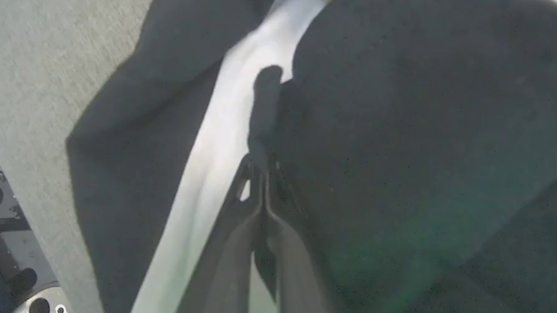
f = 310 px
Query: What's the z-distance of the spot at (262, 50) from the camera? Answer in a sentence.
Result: The range from the camera to the spot at (262, 50) is 11.9 cm.
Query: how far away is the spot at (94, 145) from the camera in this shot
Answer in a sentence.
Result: The picture puts the spot at (94, 145) at a depth of 11.4 cm.
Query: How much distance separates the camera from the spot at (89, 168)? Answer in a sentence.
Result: Seen from the camera, the spot at (89, 168) lies at a depth of 11.5 cm.
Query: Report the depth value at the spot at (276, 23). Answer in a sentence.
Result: The spot at (276, 23) is at a depth of 11.9 cm.
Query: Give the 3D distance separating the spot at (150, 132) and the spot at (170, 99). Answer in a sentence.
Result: The straight-line distance between the spot at (150, 132) and the spot at (170, 99) is 1.5 cm.
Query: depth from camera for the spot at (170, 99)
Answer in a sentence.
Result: The picture puts the spot at (170, 99) at a depth of 11.7 cm.
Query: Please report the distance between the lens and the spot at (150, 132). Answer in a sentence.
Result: The depth of the spot at (150, 132) is 11.8 cm.
